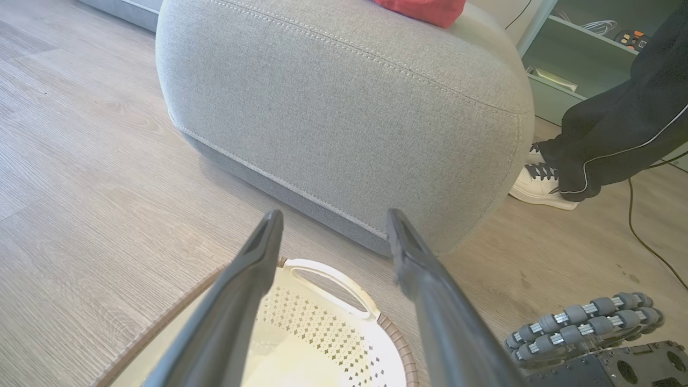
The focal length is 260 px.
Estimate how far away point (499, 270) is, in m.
0.562
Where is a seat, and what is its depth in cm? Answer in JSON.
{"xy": [344, 108], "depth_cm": 31.4}
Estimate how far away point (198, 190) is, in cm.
51.6
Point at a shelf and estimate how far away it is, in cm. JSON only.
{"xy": [580, 49], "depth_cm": 121.2}
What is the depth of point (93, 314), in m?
0.331
